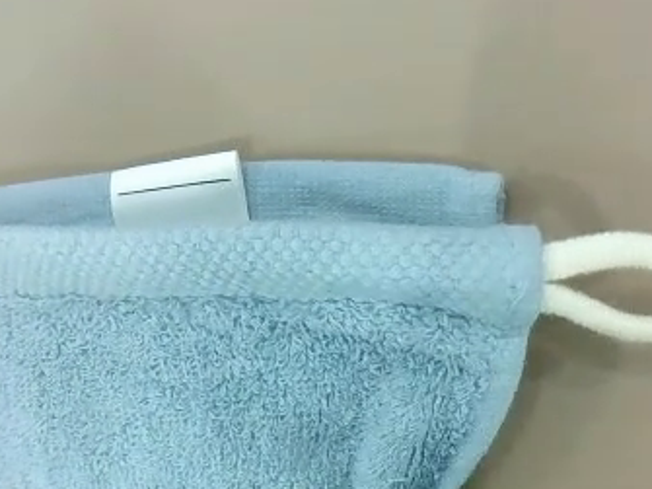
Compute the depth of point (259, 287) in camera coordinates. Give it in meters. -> Approximately 0.133 meters.
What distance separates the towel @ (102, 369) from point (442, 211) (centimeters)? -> Approximately 7.8 centimeters.
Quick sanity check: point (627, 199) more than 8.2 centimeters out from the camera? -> Yes.
